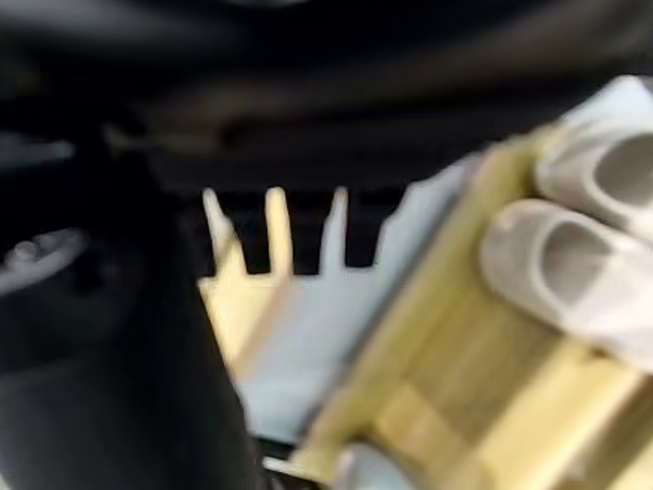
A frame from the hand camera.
In camera coordinates, the point at (142, 489) has a depth of 2.3 inches.
The point at (227, 404) and the point at (555, 178) differ in depth, and the closer of them is the point at (227, 404).
Of the point at (528, 326) and the point at (230, 471), the one in front from the camera's view is the point at (230, 471).
Taking depth into account, the point at (142, 489) and the point at (177, 438) are 0.3 inches apart.
